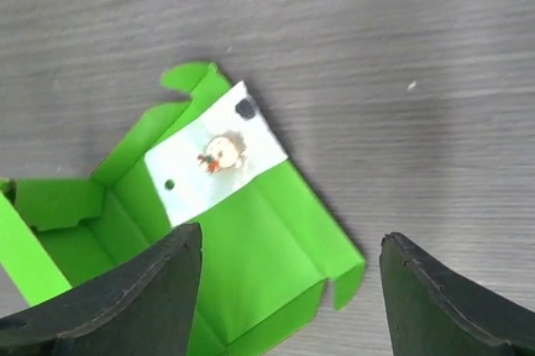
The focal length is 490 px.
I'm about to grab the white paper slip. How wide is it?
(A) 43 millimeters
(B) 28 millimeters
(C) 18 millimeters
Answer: (A) 43 millimeters
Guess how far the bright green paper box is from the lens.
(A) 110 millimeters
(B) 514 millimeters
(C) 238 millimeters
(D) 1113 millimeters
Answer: (C) 238 millimeters
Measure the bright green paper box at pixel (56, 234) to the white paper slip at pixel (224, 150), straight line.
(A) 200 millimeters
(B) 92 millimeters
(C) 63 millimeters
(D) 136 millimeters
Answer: (B) 92 millimeters
